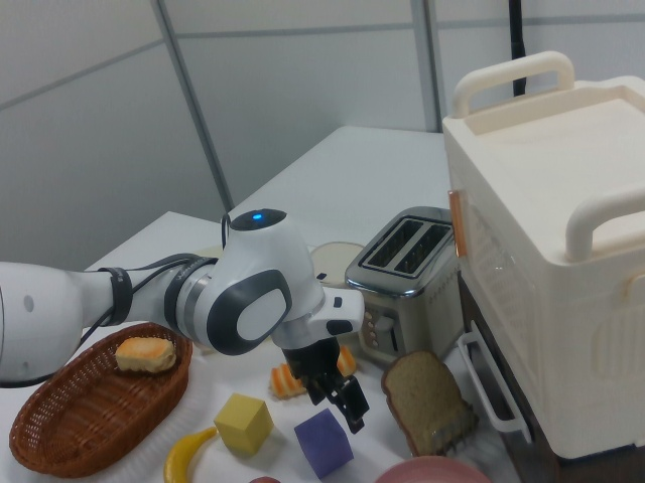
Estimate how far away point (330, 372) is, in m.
0.814
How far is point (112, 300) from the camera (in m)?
0.686
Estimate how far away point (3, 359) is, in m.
0.503
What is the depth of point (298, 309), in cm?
75.0
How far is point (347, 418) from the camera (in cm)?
83.9
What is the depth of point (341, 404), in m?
0.831
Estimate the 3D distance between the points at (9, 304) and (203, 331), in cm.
21.9
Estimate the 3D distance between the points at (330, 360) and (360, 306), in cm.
8.9
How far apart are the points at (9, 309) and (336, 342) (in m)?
0.430
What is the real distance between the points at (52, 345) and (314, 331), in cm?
32.8
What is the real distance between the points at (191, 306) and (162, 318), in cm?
7.1
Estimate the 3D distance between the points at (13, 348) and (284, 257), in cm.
30.7
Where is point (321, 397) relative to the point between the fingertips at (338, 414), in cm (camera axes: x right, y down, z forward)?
-2.4, -1.5, 3.4
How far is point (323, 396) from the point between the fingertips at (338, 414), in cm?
4.4
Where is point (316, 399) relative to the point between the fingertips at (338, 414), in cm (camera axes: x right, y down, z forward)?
-3.1, -1.3, 2.8
